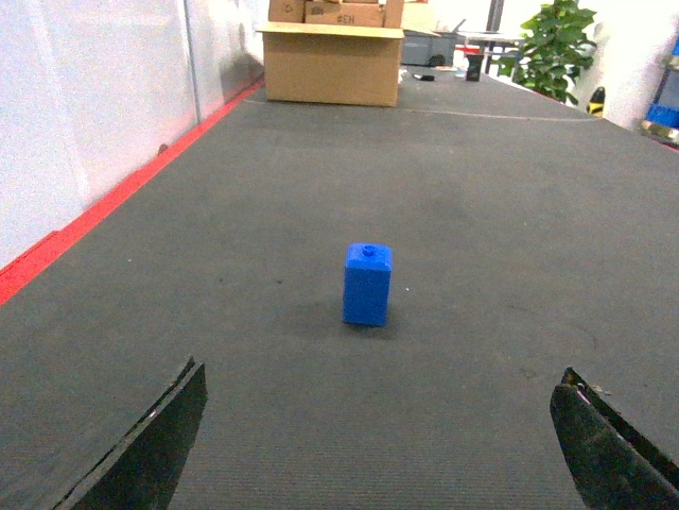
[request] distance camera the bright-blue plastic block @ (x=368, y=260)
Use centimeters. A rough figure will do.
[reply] 42 centimeters
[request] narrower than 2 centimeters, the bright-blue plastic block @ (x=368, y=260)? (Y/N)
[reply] N
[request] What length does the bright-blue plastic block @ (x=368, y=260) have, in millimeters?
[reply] 83 millimeters
